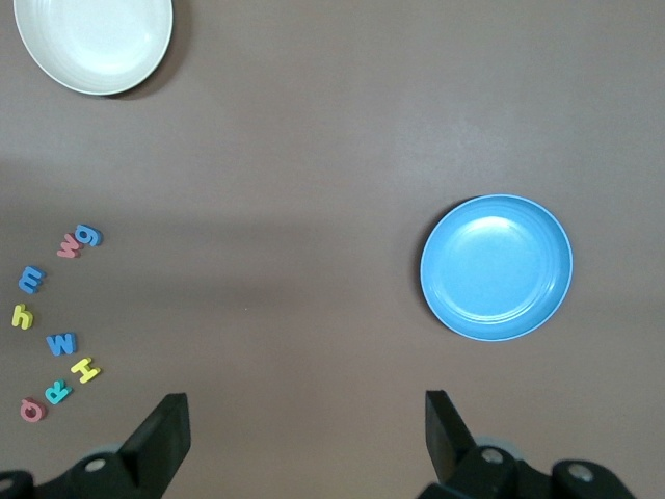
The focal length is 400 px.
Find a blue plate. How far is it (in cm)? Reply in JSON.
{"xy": [497, 257], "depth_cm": 53.8}
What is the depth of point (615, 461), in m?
0.584
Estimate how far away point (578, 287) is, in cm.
54.7
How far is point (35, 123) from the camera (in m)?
0.543
